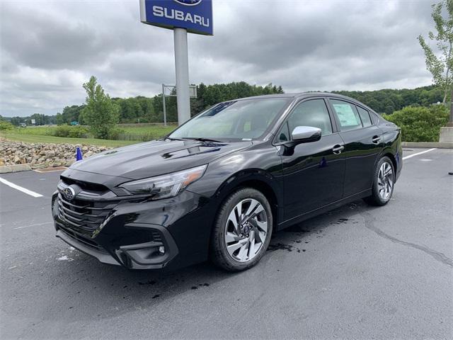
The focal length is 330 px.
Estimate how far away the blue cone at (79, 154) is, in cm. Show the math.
Opposite edges: (78, 146), (79, 160)
Physical size ≈ 34.7 cm
Size in pixels = √((79 − 78)² + (160 − 146)²) = 14 px
Depth = focal length × physical size / size in pixels = 330 × 34.7 / 14 = 817.9 cm
